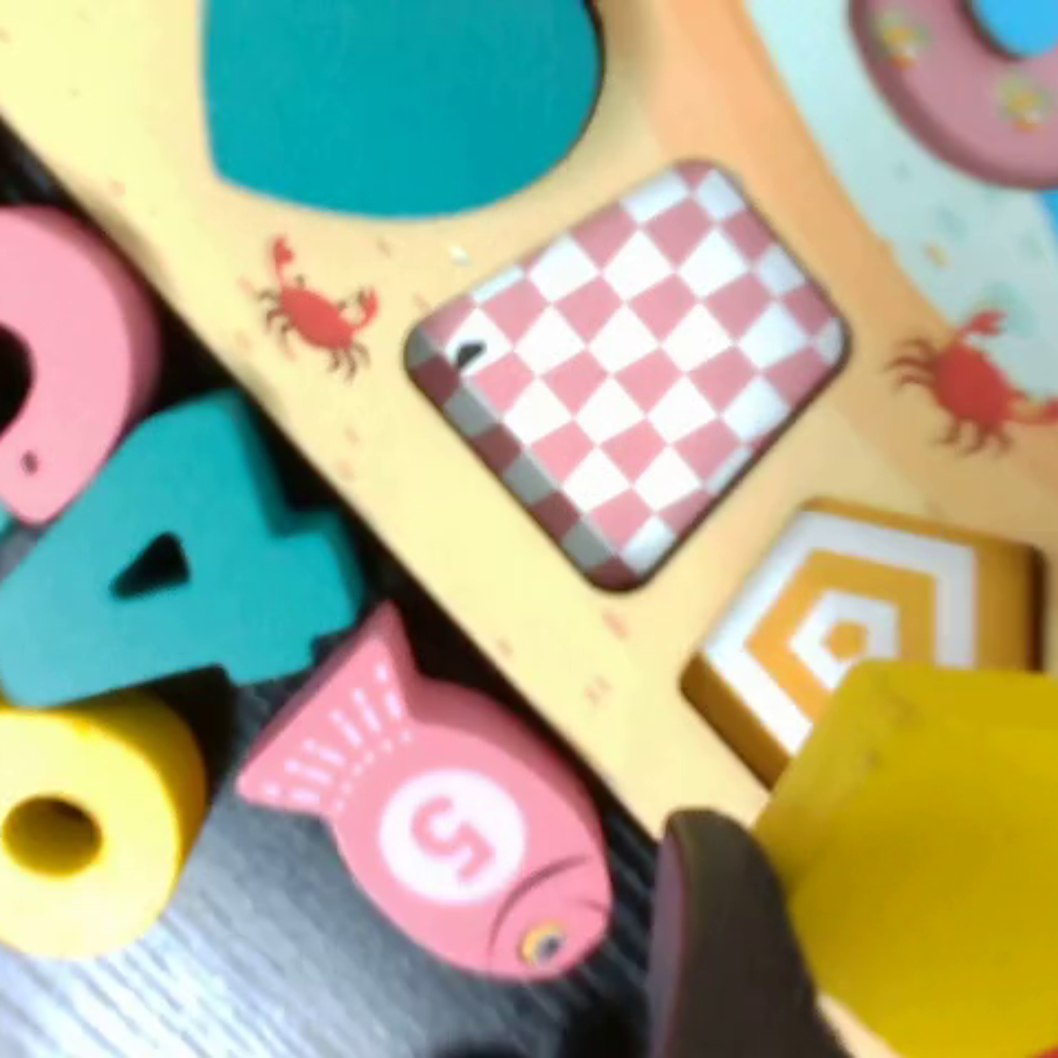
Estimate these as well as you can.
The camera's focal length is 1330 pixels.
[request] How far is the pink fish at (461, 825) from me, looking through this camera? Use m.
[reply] 0.142m
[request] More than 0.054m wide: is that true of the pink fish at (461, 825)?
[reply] no
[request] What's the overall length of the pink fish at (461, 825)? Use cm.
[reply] 4.3cm
